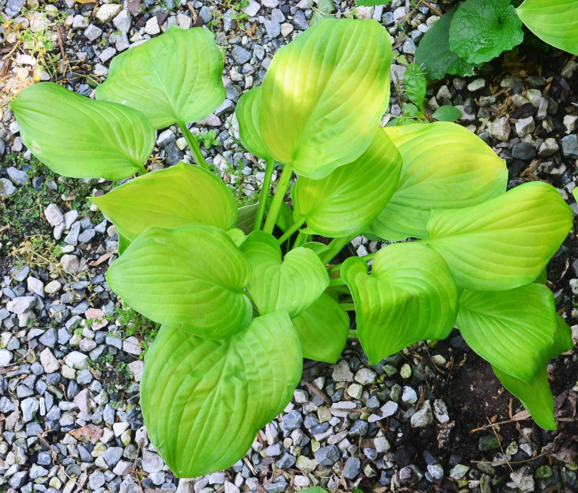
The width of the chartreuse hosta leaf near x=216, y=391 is 15.4 cm.
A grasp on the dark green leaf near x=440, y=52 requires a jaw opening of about 6.2 cm.
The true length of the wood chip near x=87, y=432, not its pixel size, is 3.8 cm.
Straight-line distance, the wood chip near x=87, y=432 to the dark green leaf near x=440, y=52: 61.2 cm.
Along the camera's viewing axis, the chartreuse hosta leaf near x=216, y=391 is 68.3 cm out.
